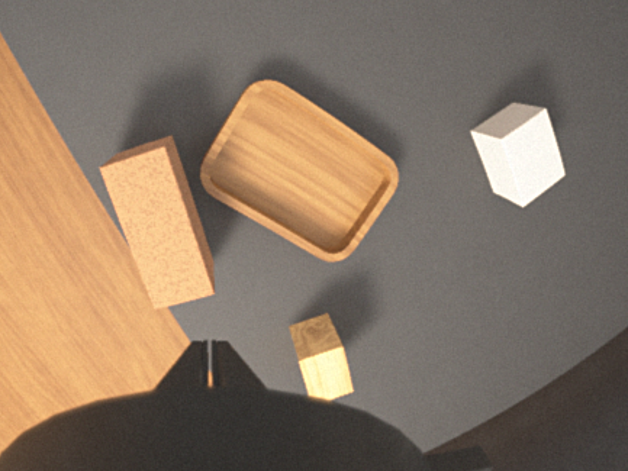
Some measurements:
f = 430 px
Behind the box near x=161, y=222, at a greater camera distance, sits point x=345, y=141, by three inches.
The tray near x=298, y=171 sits fourteen inches from the camera.
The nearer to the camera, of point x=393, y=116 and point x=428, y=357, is point x=393, y=116.
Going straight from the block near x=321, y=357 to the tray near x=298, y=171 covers six inches.
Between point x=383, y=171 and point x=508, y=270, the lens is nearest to point x=383, y=171.
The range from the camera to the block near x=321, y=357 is fourteen inches.
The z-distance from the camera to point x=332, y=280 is sixteen inches.
